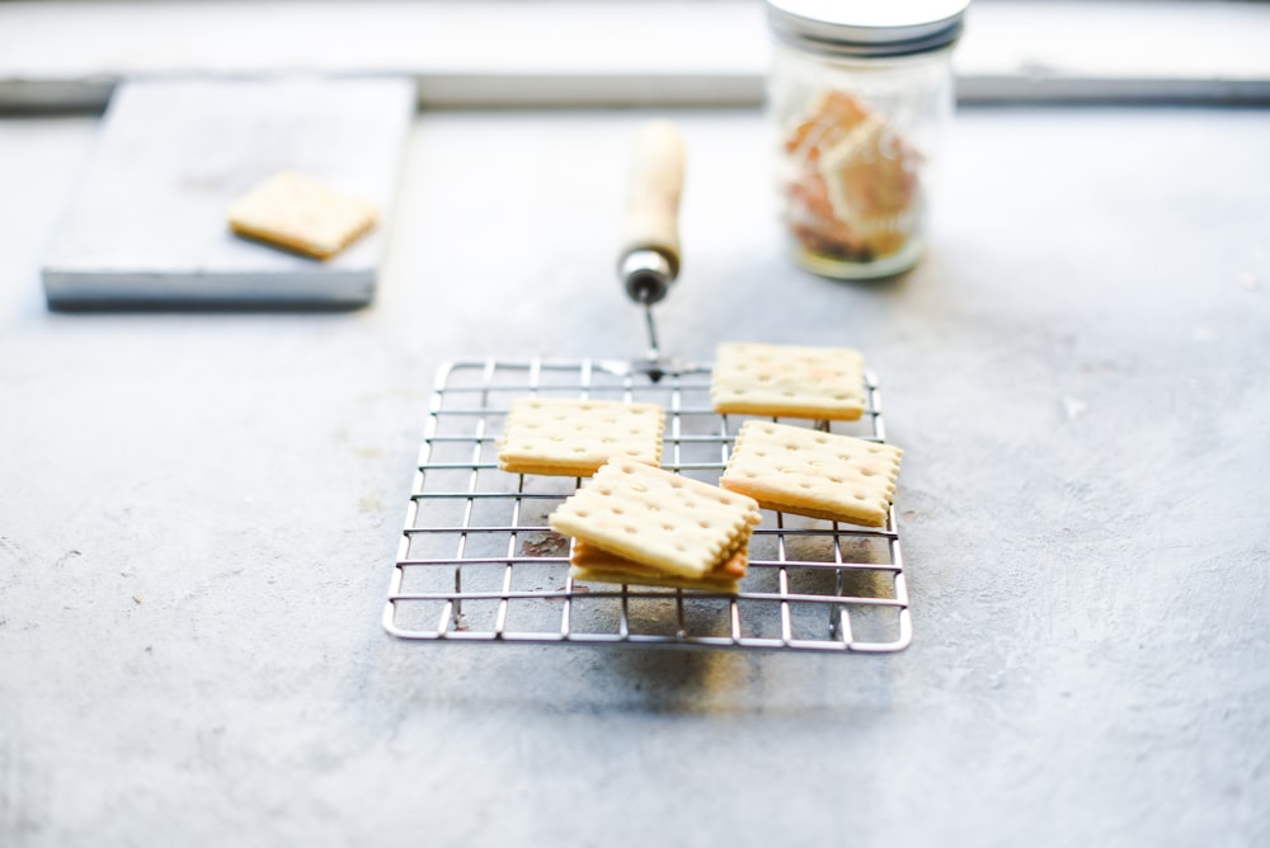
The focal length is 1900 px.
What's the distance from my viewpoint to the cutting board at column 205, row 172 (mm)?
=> 820 mm.
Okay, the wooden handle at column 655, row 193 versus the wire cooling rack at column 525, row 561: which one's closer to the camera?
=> The wire cooling rack.
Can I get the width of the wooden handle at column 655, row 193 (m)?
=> 0.020 m.
